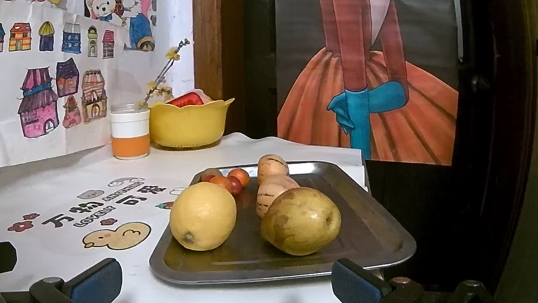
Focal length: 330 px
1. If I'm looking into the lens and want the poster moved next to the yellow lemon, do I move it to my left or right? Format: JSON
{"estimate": "right"}
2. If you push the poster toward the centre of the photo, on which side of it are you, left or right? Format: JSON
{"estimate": "right"}
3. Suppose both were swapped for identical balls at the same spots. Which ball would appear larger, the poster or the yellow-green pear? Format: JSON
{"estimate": "the yellow-green pear"}
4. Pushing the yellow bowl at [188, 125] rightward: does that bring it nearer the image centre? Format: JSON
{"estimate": "yes"}
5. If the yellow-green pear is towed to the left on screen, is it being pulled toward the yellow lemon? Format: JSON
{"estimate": "yes"}
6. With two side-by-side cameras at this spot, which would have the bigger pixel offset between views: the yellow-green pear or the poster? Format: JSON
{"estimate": "the yellow-green pear"}
